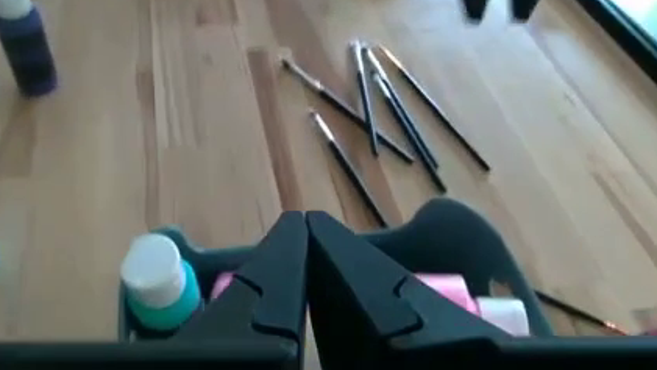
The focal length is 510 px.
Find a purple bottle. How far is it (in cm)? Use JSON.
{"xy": [16, 19], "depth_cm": 37.1}
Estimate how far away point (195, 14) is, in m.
0.515
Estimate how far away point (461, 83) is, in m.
0.480
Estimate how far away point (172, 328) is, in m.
0.242
